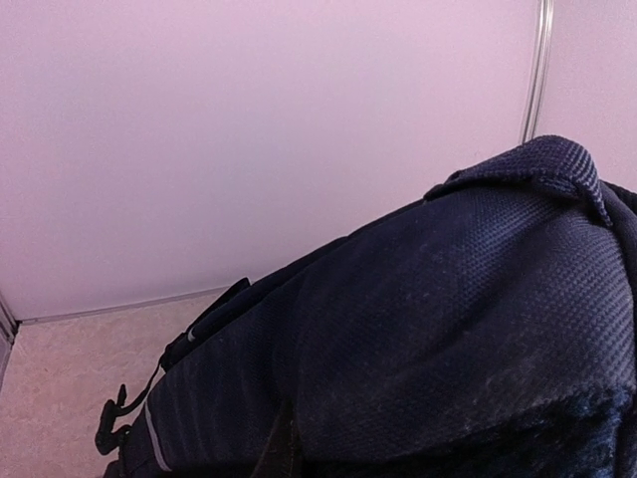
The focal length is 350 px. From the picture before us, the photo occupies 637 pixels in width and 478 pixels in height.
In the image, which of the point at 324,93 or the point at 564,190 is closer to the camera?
the point at 564,190

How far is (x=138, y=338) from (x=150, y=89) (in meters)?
0.377

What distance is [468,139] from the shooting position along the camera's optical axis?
2.268 ft

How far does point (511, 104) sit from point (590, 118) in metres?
0.195

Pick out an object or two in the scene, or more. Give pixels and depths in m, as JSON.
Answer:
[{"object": "black buckle", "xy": [109, 422], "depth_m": 0.341}]

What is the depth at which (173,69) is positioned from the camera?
1.391ft

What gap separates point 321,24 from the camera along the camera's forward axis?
1.537 feet

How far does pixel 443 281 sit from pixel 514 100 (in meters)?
0.815

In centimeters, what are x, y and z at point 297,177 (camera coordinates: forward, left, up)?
(58.5, 3.8, 10.4)

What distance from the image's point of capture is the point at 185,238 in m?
0.559

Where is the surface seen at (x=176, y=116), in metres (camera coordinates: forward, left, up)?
(0.458, 0.206, 0.178)

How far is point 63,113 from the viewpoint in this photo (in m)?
0.384

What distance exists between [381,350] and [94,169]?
0.521 meters

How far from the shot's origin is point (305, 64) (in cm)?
49.3

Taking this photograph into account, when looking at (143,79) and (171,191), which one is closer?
(143,79)

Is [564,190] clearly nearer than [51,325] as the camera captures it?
Yes

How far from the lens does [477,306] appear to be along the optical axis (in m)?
0.072

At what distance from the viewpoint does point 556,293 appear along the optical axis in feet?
0.205
